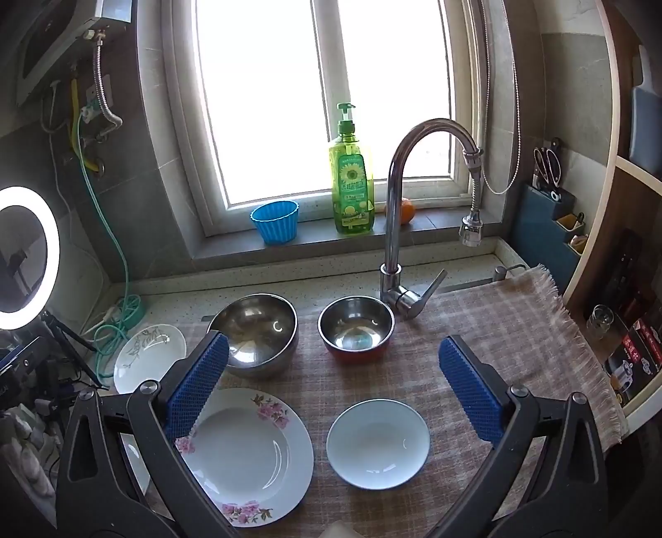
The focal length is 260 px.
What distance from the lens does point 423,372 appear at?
13.03 inches

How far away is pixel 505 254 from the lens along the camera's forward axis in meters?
0.534

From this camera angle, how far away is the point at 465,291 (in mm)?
455

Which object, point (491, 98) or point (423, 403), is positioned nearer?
point (423, 403)

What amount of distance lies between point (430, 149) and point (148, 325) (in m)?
0.873

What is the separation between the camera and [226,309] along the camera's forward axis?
386 millimetres

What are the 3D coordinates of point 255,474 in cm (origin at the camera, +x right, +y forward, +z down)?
(-9.4, 21.9, 26.0)

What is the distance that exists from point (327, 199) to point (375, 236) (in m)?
0.163

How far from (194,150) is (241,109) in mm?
152

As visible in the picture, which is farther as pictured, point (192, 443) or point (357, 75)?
point (357, 75)

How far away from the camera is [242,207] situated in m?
0.621

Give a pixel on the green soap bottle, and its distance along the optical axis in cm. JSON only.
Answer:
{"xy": [352, 182], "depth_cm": 49.3}

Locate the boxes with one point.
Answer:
[637,355]

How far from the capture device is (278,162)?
1.944 feet

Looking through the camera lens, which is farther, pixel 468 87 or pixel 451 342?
pixel 468 87

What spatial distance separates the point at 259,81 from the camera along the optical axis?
0.465 metres

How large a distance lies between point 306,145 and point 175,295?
514 mm

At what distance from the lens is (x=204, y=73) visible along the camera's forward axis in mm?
426

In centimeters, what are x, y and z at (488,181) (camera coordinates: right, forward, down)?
(42.4, 57.4, -21.9)
